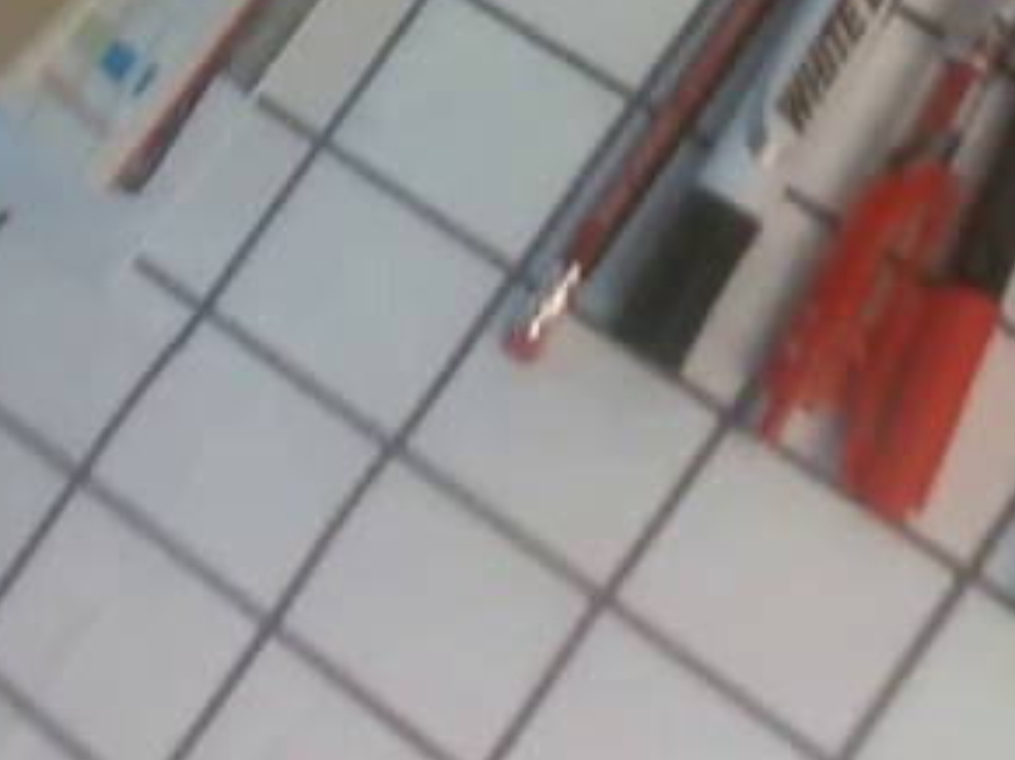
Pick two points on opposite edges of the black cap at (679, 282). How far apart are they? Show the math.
True span ≈ 3.2 cm
Edges: (640, 352), (727, 200)
Apparent span = √((727 - 640)² + (352 - 200)²) = 175 px
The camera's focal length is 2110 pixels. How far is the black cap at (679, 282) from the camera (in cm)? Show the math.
Distance from the camera = focal length × true span / apparent span = 2110 × 3.2 / 175 = 38.6 cm
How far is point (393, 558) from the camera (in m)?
0.38
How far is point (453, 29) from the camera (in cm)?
40.9
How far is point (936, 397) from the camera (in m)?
0.36
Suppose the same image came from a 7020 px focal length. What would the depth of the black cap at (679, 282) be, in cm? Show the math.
Distance from the camera = focal length × true span / apparent span = 7020 × 3.2 / 175 = 128.4 cm
